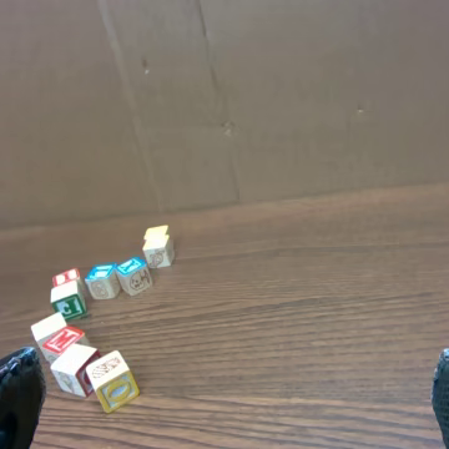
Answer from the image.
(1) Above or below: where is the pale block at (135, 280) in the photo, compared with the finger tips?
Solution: Above
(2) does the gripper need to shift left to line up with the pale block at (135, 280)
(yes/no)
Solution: Yes
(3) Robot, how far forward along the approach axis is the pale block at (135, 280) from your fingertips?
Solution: 12.9 in
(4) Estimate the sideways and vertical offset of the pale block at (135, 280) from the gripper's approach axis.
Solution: Left 4.7 in, down 7.3 in
